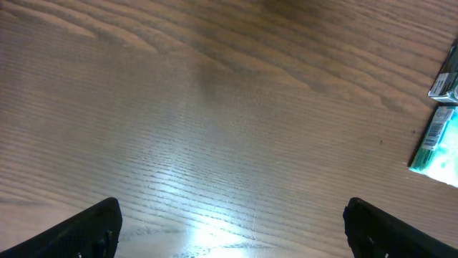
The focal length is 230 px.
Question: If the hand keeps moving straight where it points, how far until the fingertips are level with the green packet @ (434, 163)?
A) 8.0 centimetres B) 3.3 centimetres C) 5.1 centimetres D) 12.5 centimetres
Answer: D

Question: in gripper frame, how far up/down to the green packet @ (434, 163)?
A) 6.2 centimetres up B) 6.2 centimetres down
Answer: B

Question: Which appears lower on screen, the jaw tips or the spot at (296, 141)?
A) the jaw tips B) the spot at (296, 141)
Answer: A

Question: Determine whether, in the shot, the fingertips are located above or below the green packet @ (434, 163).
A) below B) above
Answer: A

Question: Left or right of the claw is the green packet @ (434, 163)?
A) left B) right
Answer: B

